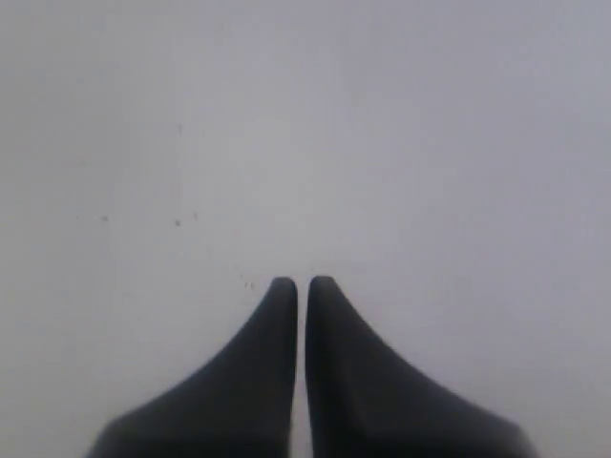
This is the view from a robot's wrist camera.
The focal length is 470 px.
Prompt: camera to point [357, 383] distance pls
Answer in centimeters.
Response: The camera is 6.9cm from point [357, 383].

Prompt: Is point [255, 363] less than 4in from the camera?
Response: yes

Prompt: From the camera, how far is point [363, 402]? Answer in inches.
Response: That's 2.5in.

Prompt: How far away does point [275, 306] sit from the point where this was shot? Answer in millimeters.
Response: Roughly 99mm.

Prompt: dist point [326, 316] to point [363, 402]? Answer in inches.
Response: It comes to 1.2in.

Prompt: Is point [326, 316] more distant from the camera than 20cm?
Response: no

